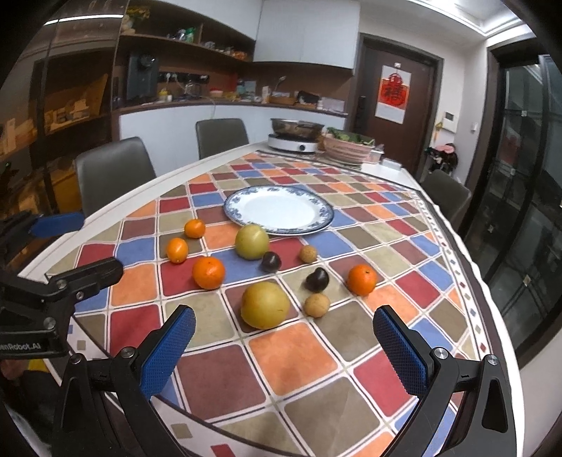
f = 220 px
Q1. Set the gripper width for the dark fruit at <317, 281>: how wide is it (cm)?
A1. It's about 3.0 cm across.

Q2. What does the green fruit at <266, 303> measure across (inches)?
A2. 1.8 in

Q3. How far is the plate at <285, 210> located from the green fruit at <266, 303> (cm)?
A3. About 27.0 cm apart.

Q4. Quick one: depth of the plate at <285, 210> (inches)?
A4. It's roughly 17.1 in from the lens.

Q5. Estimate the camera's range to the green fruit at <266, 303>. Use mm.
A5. That's 194 mm.

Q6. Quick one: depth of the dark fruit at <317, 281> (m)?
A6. Approximately 0.256 m.

